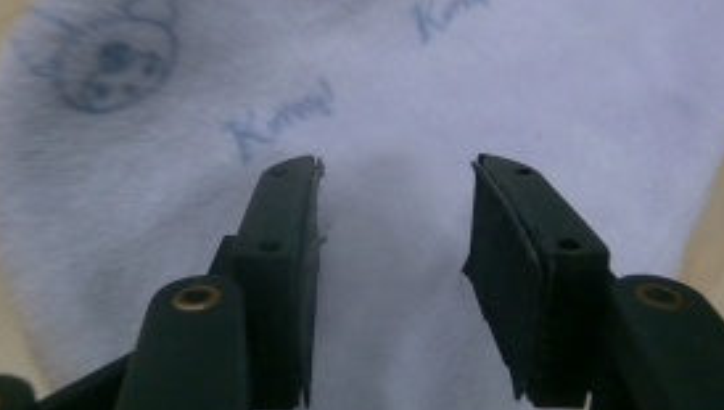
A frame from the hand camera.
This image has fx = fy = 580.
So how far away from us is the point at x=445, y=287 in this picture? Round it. It's roughly 0.11 m from the lens.
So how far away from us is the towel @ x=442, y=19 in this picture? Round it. It's roughly 0.15 m from the lens.
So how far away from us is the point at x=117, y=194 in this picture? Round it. It's roughly 0.10 m from the lens.
